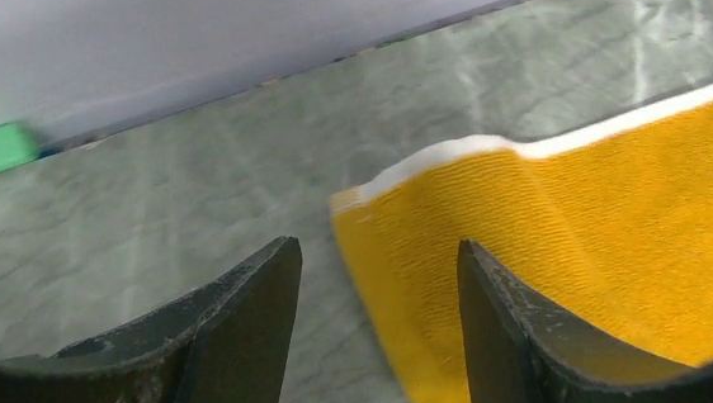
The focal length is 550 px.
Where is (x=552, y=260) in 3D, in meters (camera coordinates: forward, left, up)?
(0.171, -0.063, -0.019)

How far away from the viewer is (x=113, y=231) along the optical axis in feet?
0.562

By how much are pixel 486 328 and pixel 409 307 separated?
6.9 cm

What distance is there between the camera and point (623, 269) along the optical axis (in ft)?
0.580

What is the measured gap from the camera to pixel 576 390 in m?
0.051

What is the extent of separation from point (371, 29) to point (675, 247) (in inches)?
5.02

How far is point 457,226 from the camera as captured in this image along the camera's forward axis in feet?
0.554

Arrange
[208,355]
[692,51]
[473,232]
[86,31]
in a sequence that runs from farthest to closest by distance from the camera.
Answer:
[692,51]
[473,232]
[86,31]
[208,355]

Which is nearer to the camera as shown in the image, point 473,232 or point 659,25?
point 473,232

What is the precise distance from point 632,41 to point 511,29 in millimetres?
46

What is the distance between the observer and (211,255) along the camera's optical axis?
17.2 cm

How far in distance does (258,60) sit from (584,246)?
123 mm

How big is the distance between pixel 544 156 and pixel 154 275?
0.131m

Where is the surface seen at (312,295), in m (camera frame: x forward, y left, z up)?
(0.172, 0.013, -0.029)

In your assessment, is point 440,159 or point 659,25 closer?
point 440,159

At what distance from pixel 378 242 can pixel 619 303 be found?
83 millimetres

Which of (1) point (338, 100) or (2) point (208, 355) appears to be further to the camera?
(1) point (338, 100)

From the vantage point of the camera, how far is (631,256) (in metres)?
0.178

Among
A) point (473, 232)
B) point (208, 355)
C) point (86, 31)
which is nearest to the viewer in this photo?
point (208, 355)

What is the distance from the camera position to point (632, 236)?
0.179m

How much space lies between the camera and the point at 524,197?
0.563ft

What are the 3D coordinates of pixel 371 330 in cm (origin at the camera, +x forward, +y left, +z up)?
(17.1, -0.5, -4.0)

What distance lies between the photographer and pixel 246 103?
0.180m
